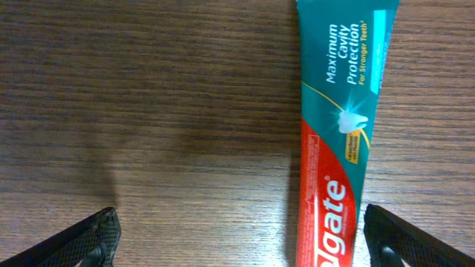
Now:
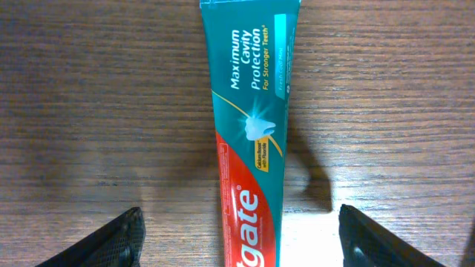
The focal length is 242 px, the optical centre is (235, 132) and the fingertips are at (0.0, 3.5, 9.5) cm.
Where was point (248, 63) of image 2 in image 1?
[345, 58]
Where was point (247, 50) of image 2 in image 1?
[345, 44]
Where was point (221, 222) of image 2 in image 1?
[299, 210]
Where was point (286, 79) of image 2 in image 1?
[380, 75]
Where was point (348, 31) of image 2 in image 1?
[435, 28]
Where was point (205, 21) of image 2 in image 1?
[300, 14]
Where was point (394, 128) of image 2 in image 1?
[468, 126]
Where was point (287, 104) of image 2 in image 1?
[378, 100]
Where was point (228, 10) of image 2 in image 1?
[326, 4]
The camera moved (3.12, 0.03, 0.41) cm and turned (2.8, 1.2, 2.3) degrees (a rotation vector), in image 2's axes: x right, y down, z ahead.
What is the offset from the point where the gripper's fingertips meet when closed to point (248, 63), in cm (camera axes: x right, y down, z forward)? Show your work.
Same point in image 1: (345, 58)
Lens distortion: small
With the camera's turn undone = (345, 58) rotated by (-2.8, -1.2, -2.3) degrees = (335, 67)
Disparity in x = 335 - 248 = 87 px
Pixels from centre = 335 - 235 = 100 px
Depth = (focal length * move right - pixels from centre * move ahead) / disparity = (242 * 3.12 - 100 * 0.41) / 87 = (755.04 - 41) / 87 = 714.04 / 87 = 8.2 cm
Right of the camera = (x - centre x) * depth / focal length = (248 - 235) * 8.2 / 242 = 0.4 cm
Down from the camera = (y - centre y) * depth / focal length = (63 - 132) * 8.2 / 242 = -2.3 cm
Offset = (right, down, depth) - fingertips = (0.4, -2.3, 8.2) - (0.0, 3.5, 9.5) = (0.4, -5.8, -1.3) cm
If I closed now, would that point be between the fingertips? no
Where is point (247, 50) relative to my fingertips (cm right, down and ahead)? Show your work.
Same point in image 1: (345, 44)
Lens distortion: small
With the camera's turn undone = (345, 44) rotated by (-2.8, -1.2, -2.3) degrees = (334, 54)
Disparity in x = 334 - 247 = 87 px
Pixels from centre = 334 - 235 = 99 px
Depth = (focal length * move right - pixels from centre * move ahead) / disparity = (242 * 3.12 - 99 * 0.41) / 87 = (755.04 - 40.59) / 87 = 714.45 / 87 = 8.2 cm
Right of the camera = (x - centre x) * depth / focal length = (247 - 235) * 8.2 / 242 = 0.4 cm
Down from the camera = (y - centre y) * depth / focal length = (50 - 132) * 8.2 / 242 = -2.8 cm
Offset = (right, down, depth) - fingertips = (0.4, -2.8, 8.2) - (0.0, 3.5, 9.5) = (0.4, -6.3, -1.3) cm
If I closed now, would that point be between the fingertips? no
